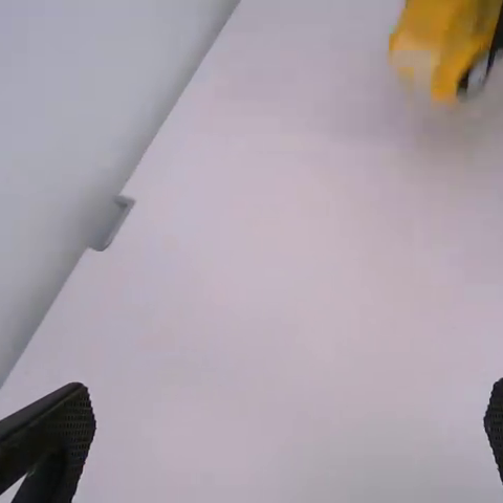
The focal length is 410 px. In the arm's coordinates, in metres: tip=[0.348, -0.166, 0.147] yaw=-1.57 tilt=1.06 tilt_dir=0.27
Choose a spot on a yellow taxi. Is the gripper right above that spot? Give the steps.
Yellow taxi: pixel (451, 43)
Where the gripper would land: (426, 461)
Error right in the image ≈ 0.066 m
Error up in the image ≈ 0.197 m
Image right, in the arm's axes = (cos(yaw), sin(yaw)) = (cos(-1.57), sin(-1.57)) = (0.001, -1.000)
Image up, in the arm's axes = (-sin(yaw), cos(yaw)) = (1.000, 0.001)
Move = error right · image right + error up · image up = 0.066 · (0.001, -1.000) + 0.197 · (1.000, 0.001) = (0.197, -0.066) m
Goal = tip + move = (0.348, -0.166) + (0.197, -0.066) = (0.545, -0.232) m
Distance to move = √(0.197² + (-0.066)²) = 0.208 m
Lined up (within 0.02 m)? 0.208 ≥ 0.02, so no
